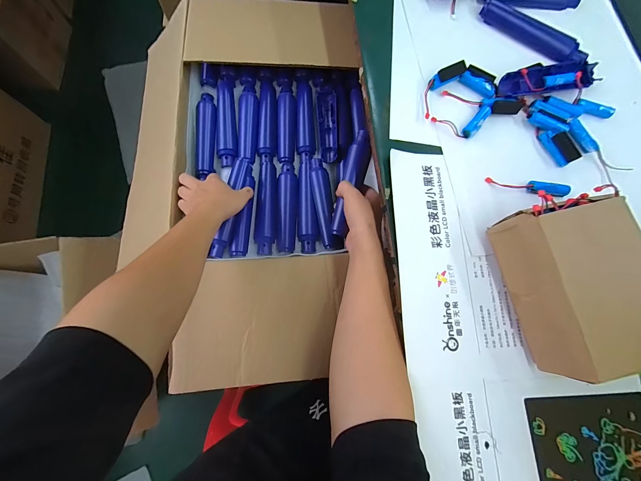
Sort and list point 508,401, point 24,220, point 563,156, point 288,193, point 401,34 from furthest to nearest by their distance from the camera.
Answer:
point 24,220
point 288,193
point 401,34
point 563,156
point 508,401

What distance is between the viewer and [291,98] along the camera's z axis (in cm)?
54.5

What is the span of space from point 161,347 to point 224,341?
164 millimetres

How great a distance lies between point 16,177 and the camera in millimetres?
881

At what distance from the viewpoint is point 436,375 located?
11.56 inches

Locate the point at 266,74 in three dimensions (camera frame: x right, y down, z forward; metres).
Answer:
(-0.109, -0.333, 0.548)

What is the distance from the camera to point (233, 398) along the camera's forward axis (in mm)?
709

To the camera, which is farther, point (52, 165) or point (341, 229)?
point (52, 165)

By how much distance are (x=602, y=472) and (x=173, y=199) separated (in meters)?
0.631

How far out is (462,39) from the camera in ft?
1.282

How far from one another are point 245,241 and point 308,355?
211 mm

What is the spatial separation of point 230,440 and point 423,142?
0.524 meters

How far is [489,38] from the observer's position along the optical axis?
1.294 ft

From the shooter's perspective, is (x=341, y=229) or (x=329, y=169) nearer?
(x=341, y=229)

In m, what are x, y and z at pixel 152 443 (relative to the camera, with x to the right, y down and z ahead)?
(-0.512, 0.621, 0.836)

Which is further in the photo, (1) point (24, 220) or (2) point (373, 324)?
(1) point (24, 220)

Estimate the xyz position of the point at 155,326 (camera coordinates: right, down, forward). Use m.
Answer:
(-0.141, 0.074, 0.234)

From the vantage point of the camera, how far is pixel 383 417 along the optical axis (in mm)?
258

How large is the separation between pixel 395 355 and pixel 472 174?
0.248m

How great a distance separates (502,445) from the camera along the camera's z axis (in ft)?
0.907

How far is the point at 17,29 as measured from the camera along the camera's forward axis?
0.864 m

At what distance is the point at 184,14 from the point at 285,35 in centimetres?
19.5

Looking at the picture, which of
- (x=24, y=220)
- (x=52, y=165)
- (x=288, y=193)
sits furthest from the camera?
(x=52, y=165)
